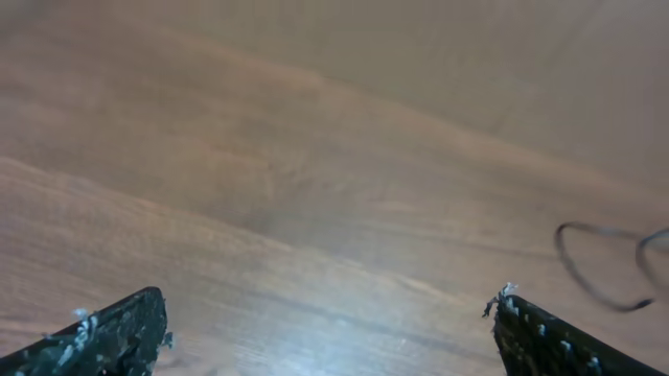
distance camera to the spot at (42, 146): 448 mm
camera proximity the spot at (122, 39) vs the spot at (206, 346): The spot at (206, 346)
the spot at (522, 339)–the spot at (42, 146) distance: 577 mm
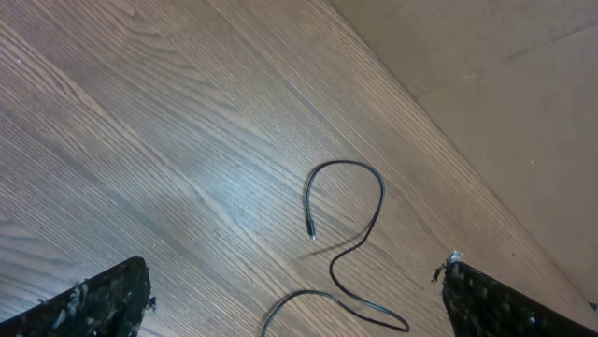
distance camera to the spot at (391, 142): 543 mm
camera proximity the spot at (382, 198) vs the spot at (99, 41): The spot at (99, 41)
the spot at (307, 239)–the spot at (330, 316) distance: 129 mm
